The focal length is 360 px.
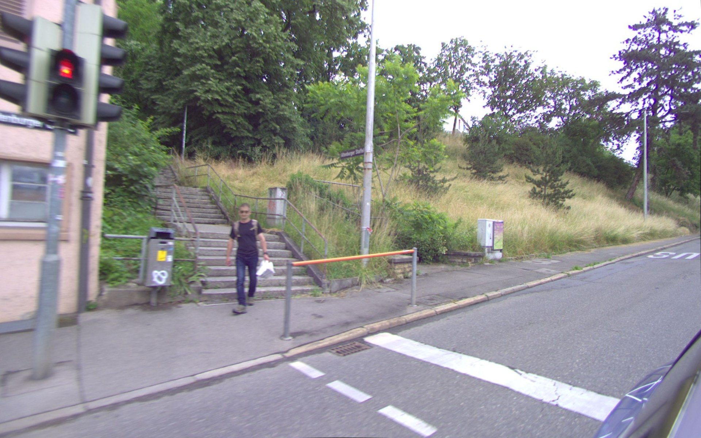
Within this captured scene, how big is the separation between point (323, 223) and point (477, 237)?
5.20 m

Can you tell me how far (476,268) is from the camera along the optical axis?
32.8 ft

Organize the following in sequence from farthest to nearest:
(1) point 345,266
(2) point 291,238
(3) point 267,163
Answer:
(3) point 267,163
(2) point 291,238
(1) point 345,266

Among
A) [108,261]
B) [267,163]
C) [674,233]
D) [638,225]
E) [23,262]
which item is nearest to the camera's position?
[23,262]

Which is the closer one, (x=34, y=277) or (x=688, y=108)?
(x=34, y=277)

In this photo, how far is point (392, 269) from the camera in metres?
8.69

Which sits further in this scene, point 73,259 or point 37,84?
point 73,259

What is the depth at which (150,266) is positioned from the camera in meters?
5.35

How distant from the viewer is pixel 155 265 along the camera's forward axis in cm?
543

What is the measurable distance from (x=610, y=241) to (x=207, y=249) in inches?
794

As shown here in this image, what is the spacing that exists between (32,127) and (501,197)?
21.6 metres

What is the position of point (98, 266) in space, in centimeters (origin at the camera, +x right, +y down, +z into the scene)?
(-367, 73, 538)

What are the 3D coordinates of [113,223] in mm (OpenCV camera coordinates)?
(-4358, 152, 6809)

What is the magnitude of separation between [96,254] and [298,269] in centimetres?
381

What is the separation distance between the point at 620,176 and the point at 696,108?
38.2 feet

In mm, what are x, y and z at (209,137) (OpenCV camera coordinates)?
(-7234, -3947, 19179)

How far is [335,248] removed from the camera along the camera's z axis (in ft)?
29.9

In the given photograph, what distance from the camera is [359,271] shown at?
8300mm

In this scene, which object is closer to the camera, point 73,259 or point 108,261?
point 73,259

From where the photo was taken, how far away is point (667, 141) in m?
43.0

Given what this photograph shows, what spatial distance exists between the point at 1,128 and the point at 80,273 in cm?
205

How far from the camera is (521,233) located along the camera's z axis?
13.2 metres

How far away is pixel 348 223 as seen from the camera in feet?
36.4
